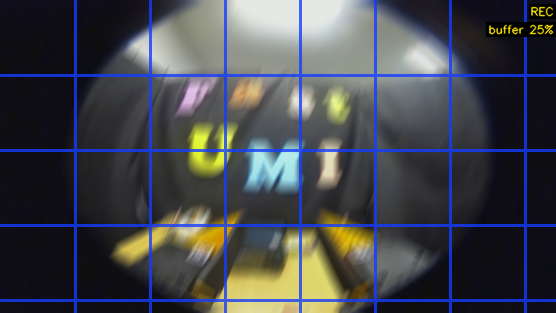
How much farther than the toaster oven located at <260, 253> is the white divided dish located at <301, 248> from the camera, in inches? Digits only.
9.1
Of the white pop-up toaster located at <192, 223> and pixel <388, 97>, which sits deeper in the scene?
pixel <388, 97>
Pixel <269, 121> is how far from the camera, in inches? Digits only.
34.6
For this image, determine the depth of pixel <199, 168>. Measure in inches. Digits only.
29.8
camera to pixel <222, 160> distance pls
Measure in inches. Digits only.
31.2
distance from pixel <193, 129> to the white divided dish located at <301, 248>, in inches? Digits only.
40.7
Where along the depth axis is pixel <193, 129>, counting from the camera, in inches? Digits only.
30.4
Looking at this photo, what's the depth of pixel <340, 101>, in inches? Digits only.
39.6
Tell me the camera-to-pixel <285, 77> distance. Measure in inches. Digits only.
37.8
